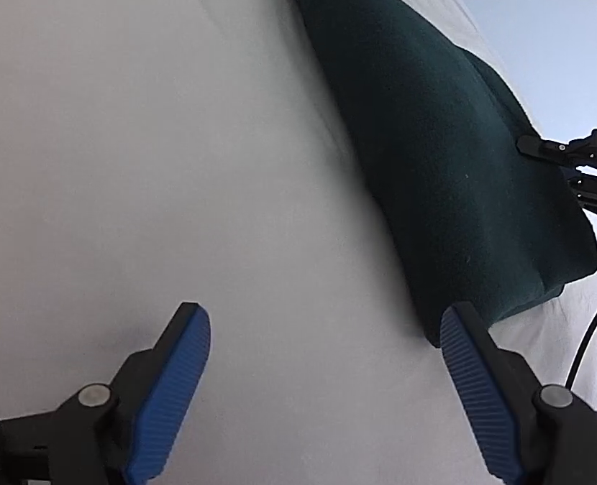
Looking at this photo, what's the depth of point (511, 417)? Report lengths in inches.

2.9

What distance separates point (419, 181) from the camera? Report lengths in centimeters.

22.4

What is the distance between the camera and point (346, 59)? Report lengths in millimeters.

247

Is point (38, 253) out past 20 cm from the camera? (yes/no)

no

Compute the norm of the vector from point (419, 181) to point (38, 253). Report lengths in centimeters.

18.1

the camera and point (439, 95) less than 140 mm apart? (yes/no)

no

